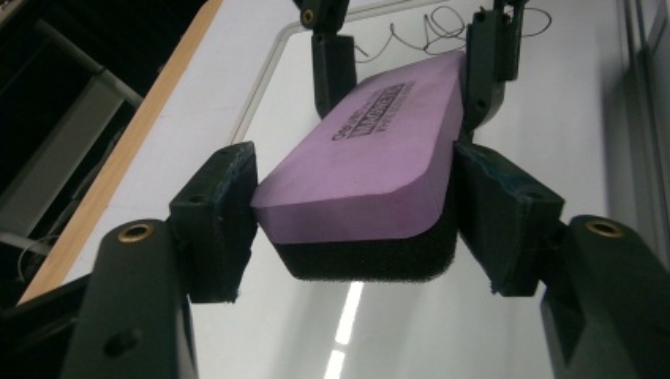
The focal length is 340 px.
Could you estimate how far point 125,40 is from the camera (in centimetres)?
149.7

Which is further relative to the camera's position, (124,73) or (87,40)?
(124,73)

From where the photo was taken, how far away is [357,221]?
7.6 cm

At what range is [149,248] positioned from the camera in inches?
2.67

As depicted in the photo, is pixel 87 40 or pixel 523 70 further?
pixel 87 40

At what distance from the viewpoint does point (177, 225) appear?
0.074 meters

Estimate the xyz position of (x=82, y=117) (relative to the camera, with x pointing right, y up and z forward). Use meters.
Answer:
(-1.049, 0.299, 1.419)

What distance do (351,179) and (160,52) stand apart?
188.1 centimetres

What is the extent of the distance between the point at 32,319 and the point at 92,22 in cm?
176.8

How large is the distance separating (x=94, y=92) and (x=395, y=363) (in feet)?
5.602

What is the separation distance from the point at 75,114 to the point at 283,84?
1493 mm

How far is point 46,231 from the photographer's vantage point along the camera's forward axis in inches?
53.89

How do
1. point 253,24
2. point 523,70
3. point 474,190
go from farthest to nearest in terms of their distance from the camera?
point 253,24 > point 523,70 > point 474,190

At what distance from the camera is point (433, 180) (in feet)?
0.244

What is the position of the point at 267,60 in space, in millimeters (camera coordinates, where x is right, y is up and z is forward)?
(-67, 131, 348)

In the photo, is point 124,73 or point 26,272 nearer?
point 26,272

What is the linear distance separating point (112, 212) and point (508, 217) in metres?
0.388

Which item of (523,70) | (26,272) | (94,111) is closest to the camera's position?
(523,70)

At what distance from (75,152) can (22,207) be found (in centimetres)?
27.8

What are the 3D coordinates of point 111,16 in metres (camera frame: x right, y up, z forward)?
(-0.948, 0.737, 1.446)

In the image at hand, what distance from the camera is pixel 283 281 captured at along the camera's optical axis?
0.218m

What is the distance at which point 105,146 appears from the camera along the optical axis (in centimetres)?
151.8

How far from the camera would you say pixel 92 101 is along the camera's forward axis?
143.3cm
